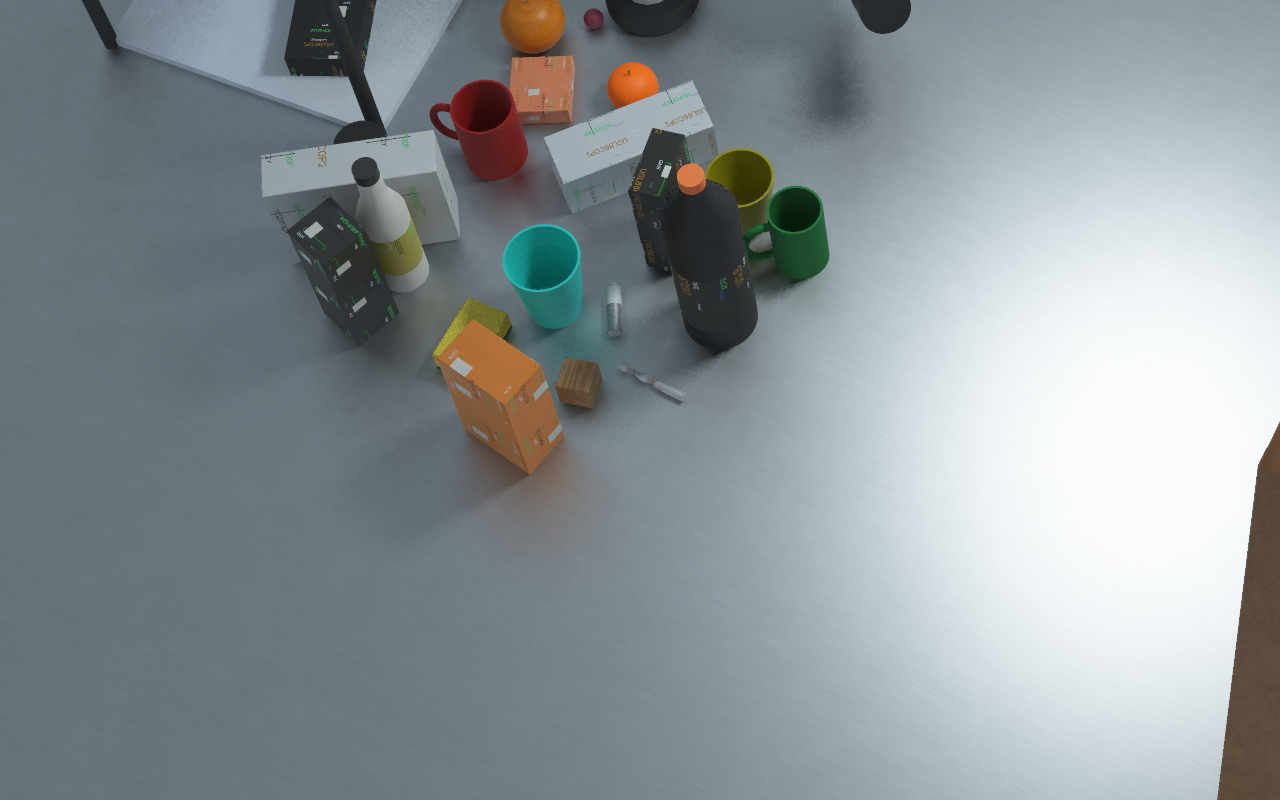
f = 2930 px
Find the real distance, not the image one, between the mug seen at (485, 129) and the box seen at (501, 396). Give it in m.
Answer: 0.50 m
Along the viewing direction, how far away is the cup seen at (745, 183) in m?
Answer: 3.49 m
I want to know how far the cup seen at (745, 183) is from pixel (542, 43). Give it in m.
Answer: 0.33 m
